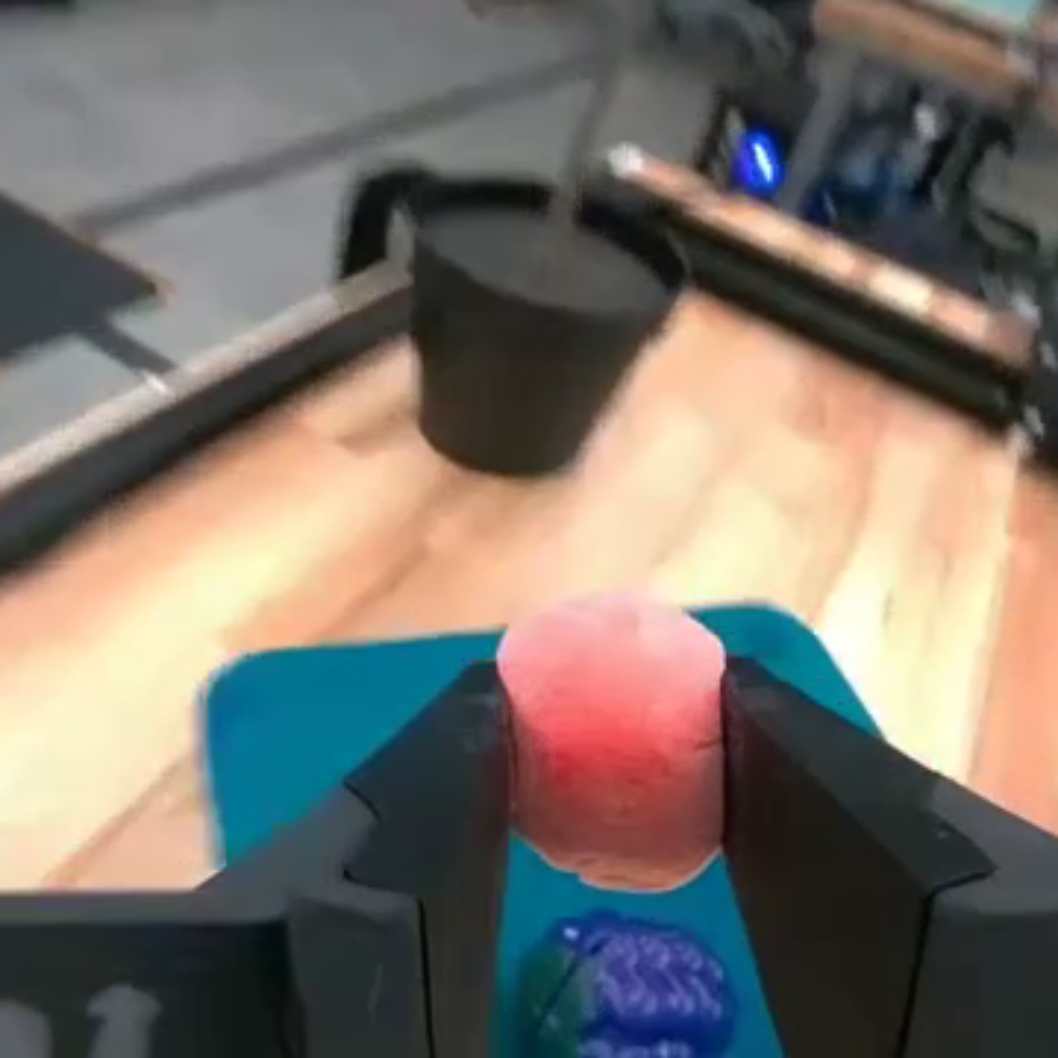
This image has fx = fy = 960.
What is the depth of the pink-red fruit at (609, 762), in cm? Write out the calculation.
True size ~ 3.1 cm
Edge pixels: (607, 885), (613, 597)
Size in pixels = sqrt((613 - 607)**2 + (885 - 597)**2) = 288 px
Depth = focal length * true size / size in pixels = 960 * 3.1 / 288 = 10.3 cm
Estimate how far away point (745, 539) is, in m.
0.449
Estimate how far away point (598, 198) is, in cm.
44.8
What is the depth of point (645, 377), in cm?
53.9
